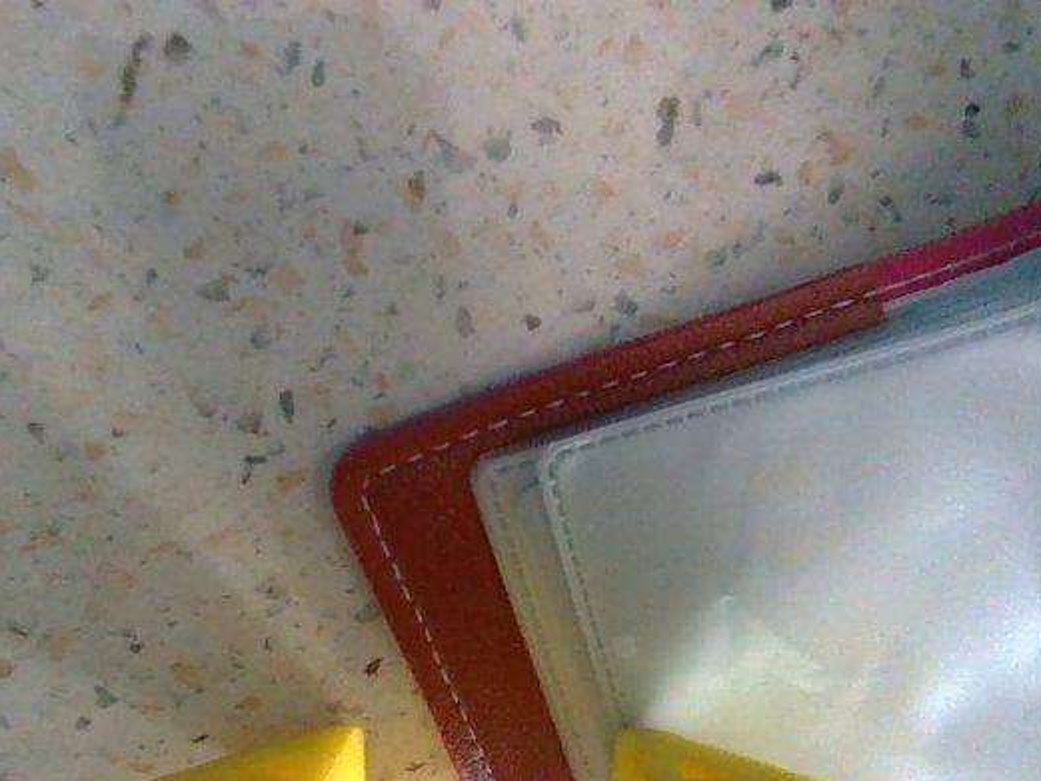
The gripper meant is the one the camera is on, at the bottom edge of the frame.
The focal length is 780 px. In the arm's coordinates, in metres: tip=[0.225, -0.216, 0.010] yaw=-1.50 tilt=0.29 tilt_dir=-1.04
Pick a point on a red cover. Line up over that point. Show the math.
Red cover: pixel (400, 488)
Going straight down, the gripper lands at: (485, 757)
Error right in the picture ≈ -0.009 m
Error up in the picture ≈ 0.036 m
Picture right, in the arm's axes = (cos(yaw), sin(yaw)) = (cos(-1.50), sin(-1.50)) = (0.071, -0.997)
Picture up, in the arm's axes = (-sin(yaw), cos(yaw)) = (0.997, 0.071)
Move = error right × picture right + error up × picture up = -0.009 × (0.071, -0.997) + 0.036 × (0.997, 0.071) = (0.035, 0.012) m
Goal = tip + move = (0.225, -0.216) + (0.035, 0.012) = (0.260, -0.204) m
Length of the move = √(0.035² + 0.012²) = 0.037 m
Lined up already (within 0.02 m)? 0.037 ≥ 0.02, so no
